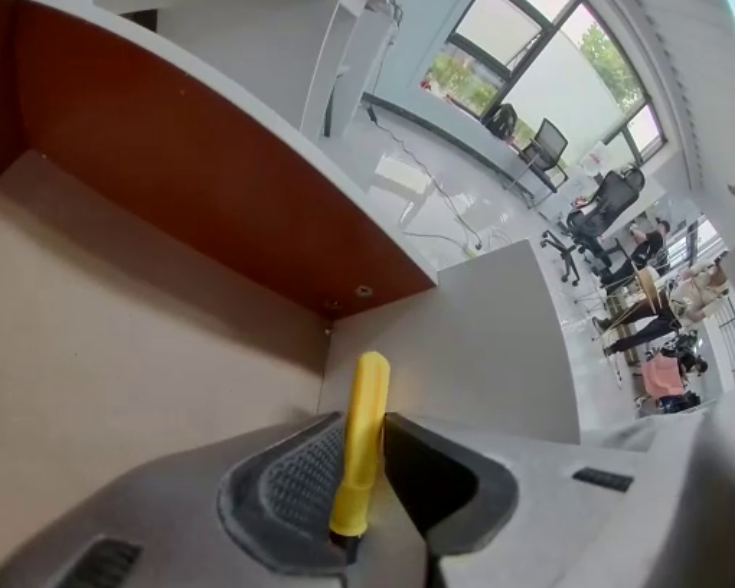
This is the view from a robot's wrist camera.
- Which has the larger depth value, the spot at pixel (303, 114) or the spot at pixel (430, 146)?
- the spot at pixel (430, 146)
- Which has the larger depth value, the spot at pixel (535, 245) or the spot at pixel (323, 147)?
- the spot at pixel (535, 245)
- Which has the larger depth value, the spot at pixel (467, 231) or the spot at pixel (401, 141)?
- the spot at pixel (401, 141)
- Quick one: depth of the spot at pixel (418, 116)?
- 6.7 ft
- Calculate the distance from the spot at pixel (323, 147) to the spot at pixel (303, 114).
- 2.4 ft
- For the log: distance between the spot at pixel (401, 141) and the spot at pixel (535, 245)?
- 5.1 ft
